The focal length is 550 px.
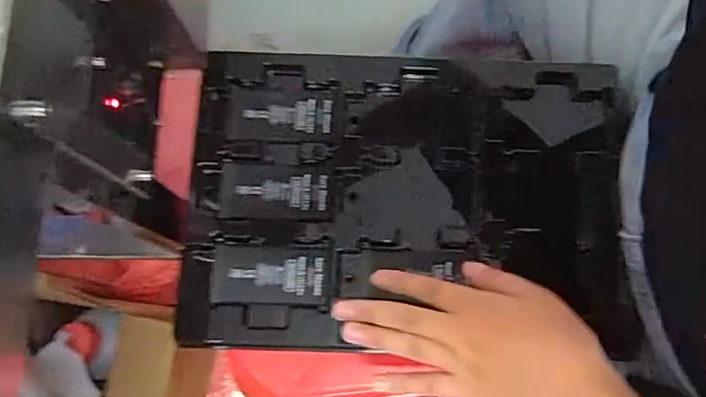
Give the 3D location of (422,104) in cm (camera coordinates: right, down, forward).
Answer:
(5.5, -7.4, 43.6)

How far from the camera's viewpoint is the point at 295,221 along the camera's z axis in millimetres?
416

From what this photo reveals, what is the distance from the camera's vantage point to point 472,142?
42.8cm

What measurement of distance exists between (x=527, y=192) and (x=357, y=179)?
0.426 feet

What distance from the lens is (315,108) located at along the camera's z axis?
437 millimetres

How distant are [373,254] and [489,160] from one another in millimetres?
116

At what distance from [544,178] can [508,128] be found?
48 millimetres

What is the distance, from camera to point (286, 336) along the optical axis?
0.40 metres

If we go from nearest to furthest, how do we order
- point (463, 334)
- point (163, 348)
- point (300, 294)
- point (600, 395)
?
point (600, 395), point (463, 334), point (300, 294), point (163, 348)

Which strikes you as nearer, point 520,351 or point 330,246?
point 520,351

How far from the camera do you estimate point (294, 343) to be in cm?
39.4

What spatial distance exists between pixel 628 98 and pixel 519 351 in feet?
0.75

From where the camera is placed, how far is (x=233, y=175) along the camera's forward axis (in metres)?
0.42

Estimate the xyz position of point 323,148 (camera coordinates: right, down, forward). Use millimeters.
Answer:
(-22, -39, 430)

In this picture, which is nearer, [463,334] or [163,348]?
[463,334]

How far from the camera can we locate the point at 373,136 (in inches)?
16.97

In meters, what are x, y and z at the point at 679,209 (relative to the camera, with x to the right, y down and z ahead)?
(0.218, 0.007, 0.362)

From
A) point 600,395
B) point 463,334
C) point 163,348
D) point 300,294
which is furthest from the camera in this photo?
point 163,348

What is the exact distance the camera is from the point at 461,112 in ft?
1.43

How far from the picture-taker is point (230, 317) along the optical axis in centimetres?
39.9

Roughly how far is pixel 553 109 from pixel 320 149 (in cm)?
18.7

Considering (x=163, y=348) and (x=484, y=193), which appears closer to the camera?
(x=484, y=193)

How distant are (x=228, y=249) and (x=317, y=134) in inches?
4.35
